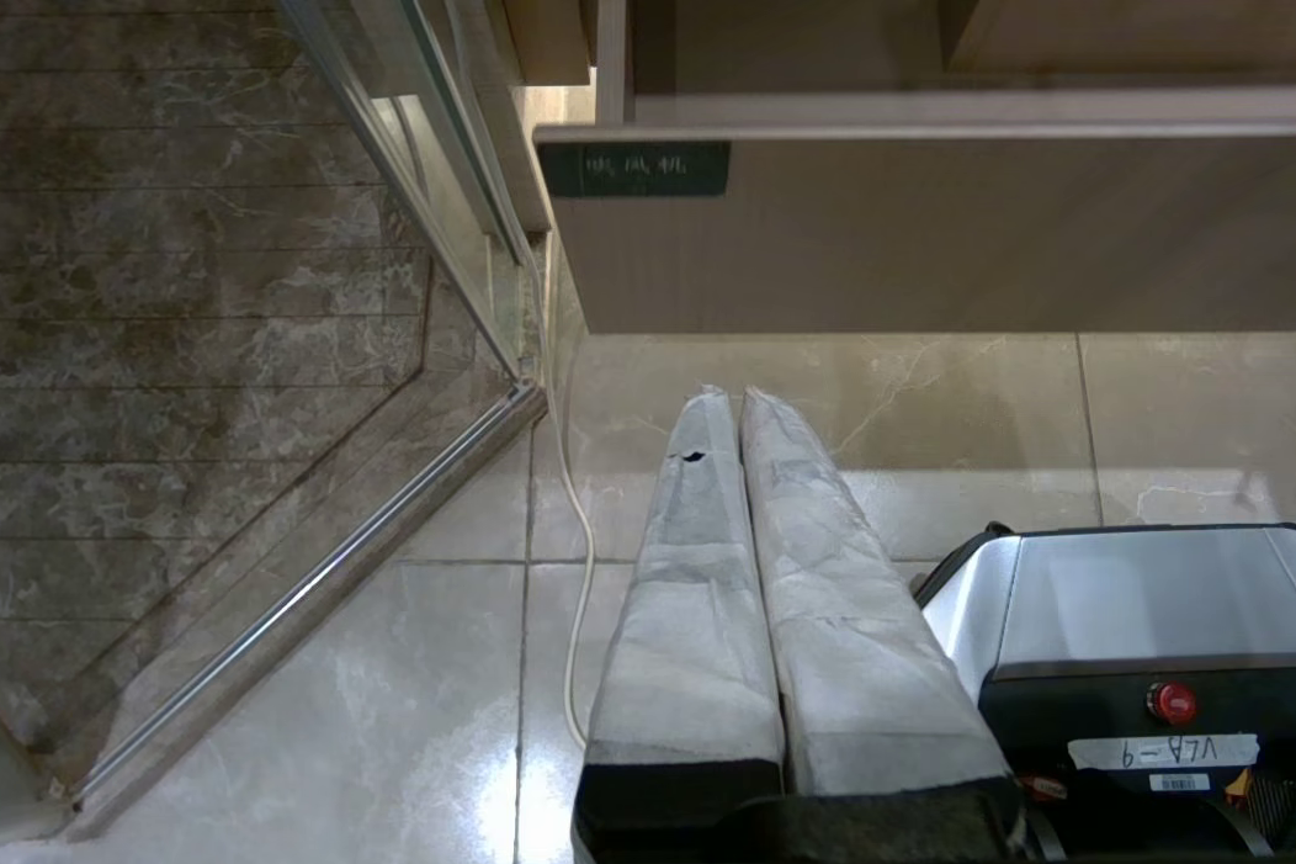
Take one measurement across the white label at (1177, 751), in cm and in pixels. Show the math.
Physical size ≈ 12.5 cm
Edge pixels: (1071, 755), (1258, 749)
Size in pixels = sqrt((1258 - 1071)^2 + (755 - 749)^2) = 187 px
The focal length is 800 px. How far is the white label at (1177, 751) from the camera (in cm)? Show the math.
Distance = focal length * physical size / size in pixels = 800 * 12.5 / 187 = 53.5 cm
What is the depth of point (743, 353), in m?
0.865
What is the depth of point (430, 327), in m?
0.856
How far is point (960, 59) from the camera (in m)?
0.627
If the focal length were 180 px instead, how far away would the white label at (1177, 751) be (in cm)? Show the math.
Distance = focal length * physical size / size in pixels = 180 * 12.5 / 187 = 12.0 cm
